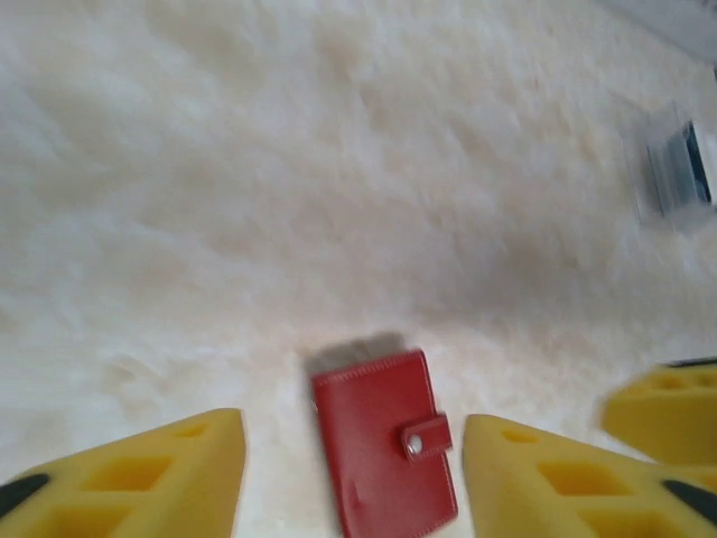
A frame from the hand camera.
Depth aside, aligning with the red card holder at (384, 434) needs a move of 1.8 centimeters to the right and 12.1 centimeters down.
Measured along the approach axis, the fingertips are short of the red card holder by 11.6 centimeters.
